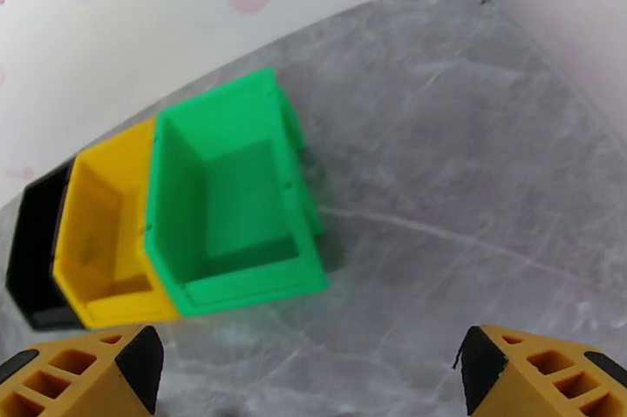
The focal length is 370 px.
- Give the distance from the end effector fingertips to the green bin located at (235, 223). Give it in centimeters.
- 24.5 centimeters.
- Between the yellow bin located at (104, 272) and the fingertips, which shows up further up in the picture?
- The yellow bin located at (104, 272).
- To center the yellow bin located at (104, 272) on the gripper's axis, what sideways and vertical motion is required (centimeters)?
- Left by 21.1 centimeters / down by 15.6 centimeters.
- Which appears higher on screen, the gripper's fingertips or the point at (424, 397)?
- The gripper's fingertips.
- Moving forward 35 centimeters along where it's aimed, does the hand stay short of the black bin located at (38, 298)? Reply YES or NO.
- NO.
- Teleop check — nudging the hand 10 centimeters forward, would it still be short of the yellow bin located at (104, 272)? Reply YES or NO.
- YES.
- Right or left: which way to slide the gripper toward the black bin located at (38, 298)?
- Left.
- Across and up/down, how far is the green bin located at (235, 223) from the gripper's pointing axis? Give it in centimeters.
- Left by 6.8 centimeters / down by 10.7 centimeters.
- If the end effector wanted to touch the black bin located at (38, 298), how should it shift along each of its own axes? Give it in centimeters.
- Left by 32.4 centimeters / down by 20.0 centimeters / forward by 16.1 centimeters.
